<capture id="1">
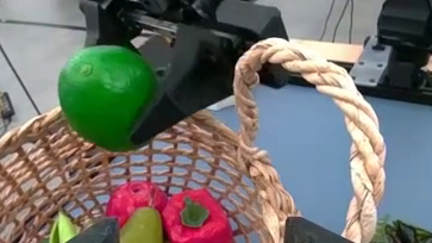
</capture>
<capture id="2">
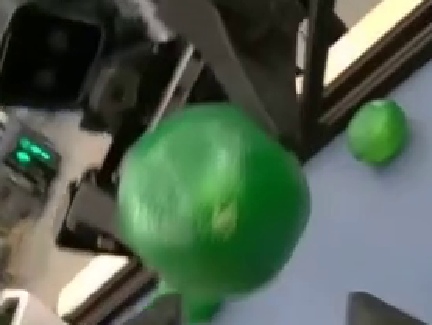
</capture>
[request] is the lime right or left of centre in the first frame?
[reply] Left
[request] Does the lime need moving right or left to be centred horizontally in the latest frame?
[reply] Left
